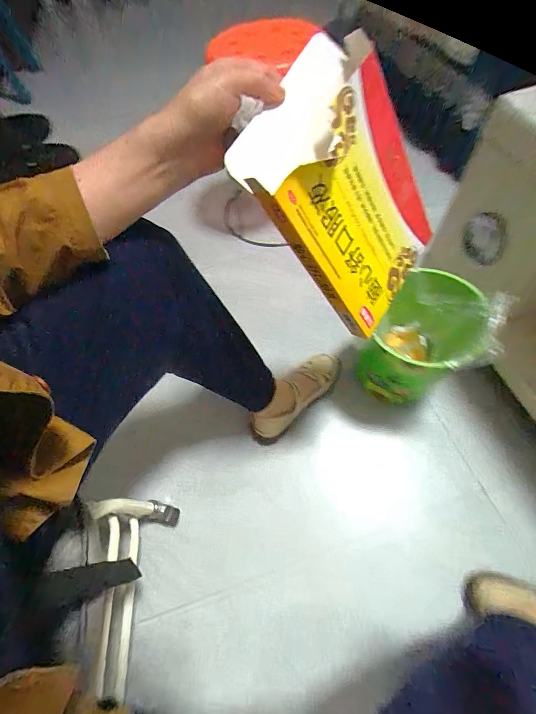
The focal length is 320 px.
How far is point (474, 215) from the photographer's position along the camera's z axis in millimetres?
622

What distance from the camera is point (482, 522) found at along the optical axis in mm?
599

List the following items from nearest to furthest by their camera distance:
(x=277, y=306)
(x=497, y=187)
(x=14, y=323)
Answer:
(x=14, y=323), (x=497, y=187), (x=277, y=306)

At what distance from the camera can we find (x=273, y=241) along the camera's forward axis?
973 mm

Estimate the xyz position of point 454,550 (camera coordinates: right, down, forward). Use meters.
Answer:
(0.335, 0.349, 0.573)

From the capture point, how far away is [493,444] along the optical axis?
0.670m

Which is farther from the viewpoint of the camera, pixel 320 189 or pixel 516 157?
pixel 516 157

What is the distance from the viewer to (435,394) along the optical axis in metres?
0.682

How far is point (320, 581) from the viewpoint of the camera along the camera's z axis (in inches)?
22.20

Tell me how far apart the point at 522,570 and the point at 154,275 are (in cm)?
75.6

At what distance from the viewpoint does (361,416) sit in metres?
0.696

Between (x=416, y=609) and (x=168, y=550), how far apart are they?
0.445 meters

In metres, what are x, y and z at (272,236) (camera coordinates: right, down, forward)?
(0.013, -0.374, 0.989)

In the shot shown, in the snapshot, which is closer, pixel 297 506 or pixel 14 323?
pixel 14 323

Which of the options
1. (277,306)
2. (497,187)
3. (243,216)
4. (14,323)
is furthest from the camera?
(243,216)

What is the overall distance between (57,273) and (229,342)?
0.836 ft

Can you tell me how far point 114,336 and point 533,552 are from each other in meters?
0.781

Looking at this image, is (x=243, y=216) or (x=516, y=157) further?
(x=243, y=216)

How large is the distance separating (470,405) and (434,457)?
0.465 ft

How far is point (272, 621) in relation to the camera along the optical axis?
1.789 ft

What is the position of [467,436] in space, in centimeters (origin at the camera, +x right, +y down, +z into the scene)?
(42.0, 16.8, 67.2)

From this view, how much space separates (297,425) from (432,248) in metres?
0.529

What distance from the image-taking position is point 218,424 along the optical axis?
0.699m
